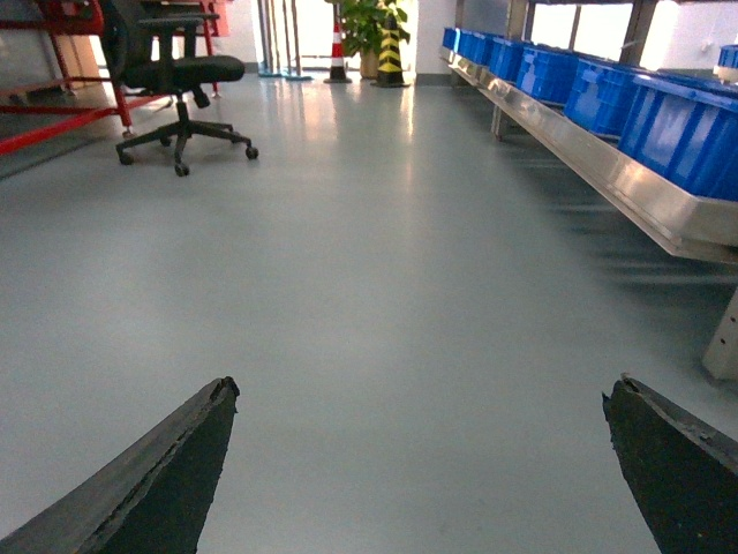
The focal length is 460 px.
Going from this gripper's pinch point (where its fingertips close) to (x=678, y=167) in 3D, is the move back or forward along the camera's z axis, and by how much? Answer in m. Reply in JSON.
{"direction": "forward", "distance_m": 0.763}

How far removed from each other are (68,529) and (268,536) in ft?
2.21

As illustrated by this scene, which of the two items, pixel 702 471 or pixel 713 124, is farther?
pixel 713 124

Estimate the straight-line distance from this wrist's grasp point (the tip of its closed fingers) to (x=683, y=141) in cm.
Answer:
98.4

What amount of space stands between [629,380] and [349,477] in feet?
2.31

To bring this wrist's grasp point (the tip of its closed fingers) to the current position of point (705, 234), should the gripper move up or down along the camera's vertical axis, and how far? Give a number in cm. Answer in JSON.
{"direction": "up", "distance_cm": 11.6}

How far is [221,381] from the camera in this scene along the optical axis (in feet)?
0.32

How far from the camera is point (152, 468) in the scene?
7.3 centimetres

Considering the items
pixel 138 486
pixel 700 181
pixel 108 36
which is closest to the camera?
pixel 138 486

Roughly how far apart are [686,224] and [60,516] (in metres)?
0.94

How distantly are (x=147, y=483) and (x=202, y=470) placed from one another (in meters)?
0.02

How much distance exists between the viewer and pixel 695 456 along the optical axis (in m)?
0.07

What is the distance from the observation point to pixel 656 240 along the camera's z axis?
0.86 m

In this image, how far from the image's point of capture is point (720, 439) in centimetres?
7.7

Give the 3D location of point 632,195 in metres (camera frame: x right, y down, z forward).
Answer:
(0.527, -0.190, 0.946)

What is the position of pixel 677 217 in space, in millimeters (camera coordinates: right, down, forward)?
(531, -124, 809)

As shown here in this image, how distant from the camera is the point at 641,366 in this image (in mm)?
975

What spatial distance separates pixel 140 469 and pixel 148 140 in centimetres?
247.5

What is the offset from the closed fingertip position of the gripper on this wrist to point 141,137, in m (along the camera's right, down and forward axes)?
(-1.119, -0.732, 2.072)

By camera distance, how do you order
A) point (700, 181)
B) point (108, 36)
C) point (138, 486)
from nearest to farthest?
point (138, 486)
point (700, 181)
point (108, 36)

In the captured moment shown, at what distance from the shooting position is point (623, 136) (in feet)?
3.47

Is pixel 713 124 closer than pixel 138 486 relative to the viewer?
No

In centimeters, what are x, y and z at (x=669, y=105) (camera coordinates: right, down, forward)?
(57.7, -36.0, 90.3)

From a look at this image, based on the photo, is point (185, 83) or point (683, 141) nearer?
point (683, 141)

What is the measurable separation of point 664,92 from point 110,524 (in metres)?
1.14

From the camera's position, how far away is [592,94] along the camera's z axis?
1.27 m

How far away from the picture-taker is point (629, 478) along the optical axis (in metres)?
0.09
